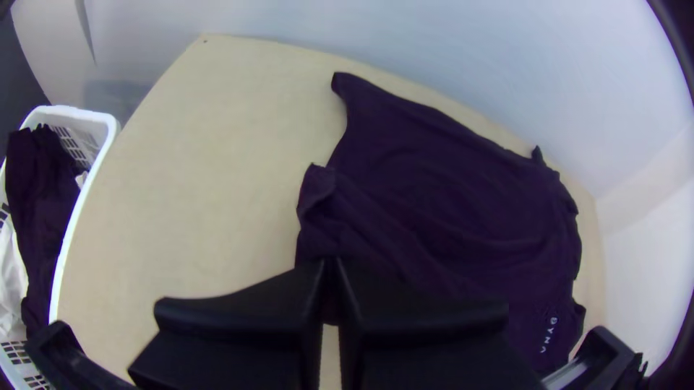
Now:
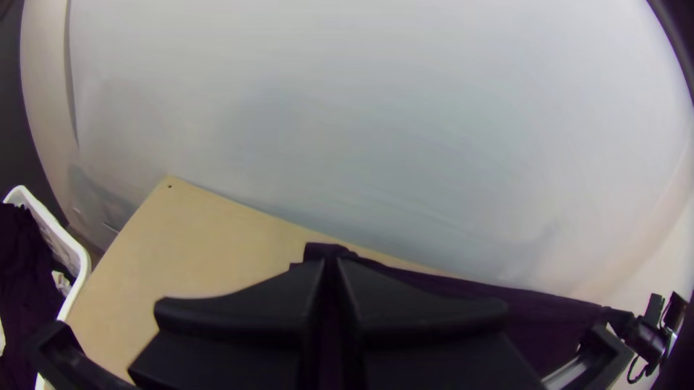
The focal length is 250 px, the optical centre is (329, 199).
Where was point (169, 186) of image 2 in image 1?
[204, 41]
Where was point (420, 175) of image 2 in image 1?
[460, 9]
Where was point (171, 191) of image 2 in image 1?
[206, 46]
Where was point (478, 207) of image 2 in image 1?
[515, 52]
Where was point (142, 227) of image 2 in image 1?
[179, 75]
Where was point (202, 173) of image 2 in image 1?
[240, 21]
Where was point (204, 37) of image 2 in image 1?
out of view
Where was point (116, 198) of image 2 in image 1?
[141, 87]
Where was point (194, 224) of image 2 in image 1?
[236, 62]
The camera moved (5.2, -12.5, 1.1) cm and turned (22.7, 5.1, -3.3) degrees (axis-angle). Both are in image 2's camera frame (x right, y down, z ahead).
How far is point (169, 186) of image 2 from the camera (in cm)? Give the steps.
In image 1: (204, 41)
Lens distortion: too large to triangulate
Depth ≈ 39.9 cm
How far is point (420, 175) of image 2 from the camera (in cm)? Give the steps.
In image 1: (460, 9)
Lens distortion: too large to triangulate
Depth ≈ 37.1 cm
